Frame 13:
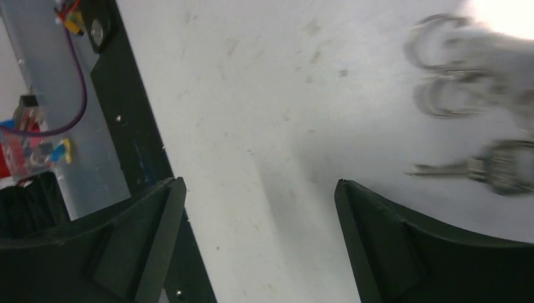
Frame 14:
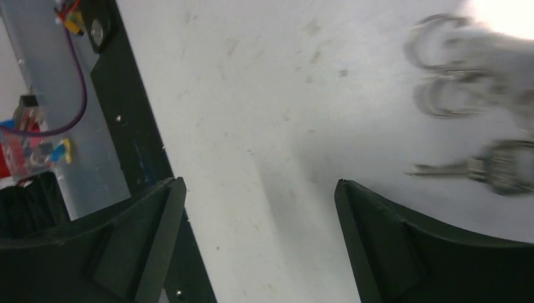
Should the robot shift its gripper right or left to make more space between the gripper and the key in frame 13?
left
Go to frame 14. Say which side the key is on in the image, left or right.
right
